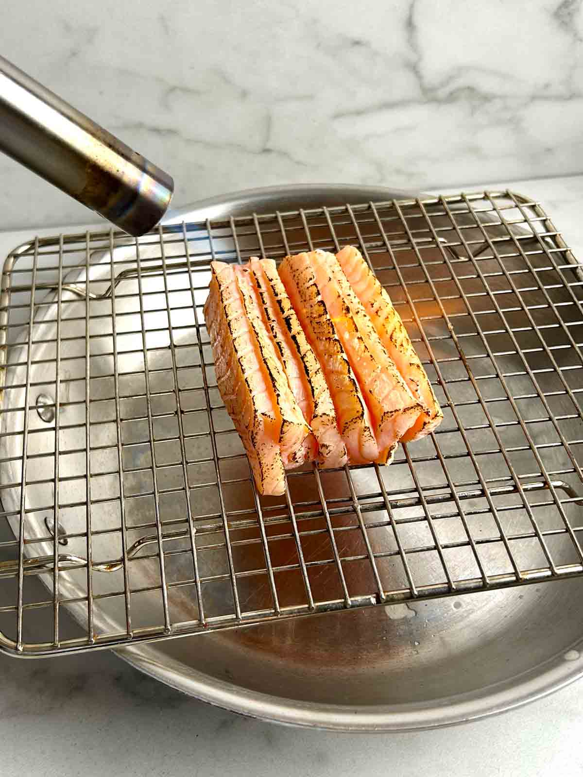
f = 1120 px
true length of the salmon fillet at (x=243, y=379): 11.5 cm
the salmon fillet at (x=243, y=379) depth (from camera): 53.1 cm
